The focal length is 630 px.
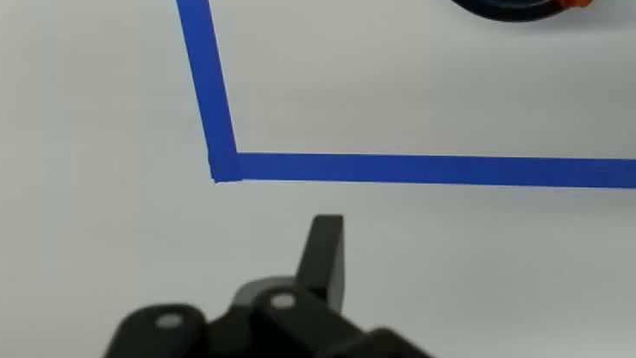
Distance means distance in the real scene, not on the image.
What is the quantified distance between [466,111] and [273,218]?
0.600ft

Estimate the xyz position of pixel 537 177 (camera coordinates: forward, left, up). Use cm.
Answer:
(44.7, -16.0, 0.1)

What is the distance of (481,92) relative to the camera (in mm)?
426

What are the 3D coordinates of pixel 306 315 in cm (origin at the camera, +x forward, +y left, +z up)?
(11.2, 0.2, -2.4)

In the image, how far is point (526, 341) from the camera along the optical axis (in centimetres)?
52.4

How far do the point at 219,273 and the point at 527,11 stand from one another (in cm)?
36.5

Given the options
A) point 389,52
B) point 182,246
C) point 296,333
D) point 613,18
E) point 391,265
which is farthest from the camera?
point 182,246

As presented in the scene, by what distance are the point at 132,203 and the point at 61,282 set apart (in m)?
0.132

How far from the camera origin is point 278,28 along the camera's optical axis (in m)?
0.438

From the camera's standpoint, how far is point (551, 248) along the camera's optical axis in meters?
0.474

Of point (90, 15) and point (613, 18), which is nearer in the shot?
point (613, 18)

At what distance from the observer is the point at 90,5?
46.7 centimetres

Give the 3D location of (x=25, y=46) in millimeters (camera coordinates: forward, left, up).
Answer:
(498, 216, 99)

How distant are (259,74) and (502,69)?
171 mm

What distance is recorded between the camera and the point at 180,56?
1.536 feet

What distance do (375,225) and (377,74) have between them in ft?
0.420

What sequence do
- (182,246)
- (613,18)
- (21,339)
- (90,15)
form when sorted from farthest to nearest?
(21,339)
(182,246)
(90,15)
(613,18)

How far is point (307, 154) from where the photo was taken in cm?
48.4

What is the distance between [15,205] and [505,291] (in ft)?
1.398

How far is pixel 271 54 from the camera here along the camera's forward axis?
1.474 ft

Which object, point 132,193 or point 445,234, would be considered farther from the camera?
point 132,193

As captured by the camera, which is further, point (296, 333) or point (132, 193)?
point (132, 193)

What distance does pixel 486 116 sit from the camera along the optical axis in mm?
433
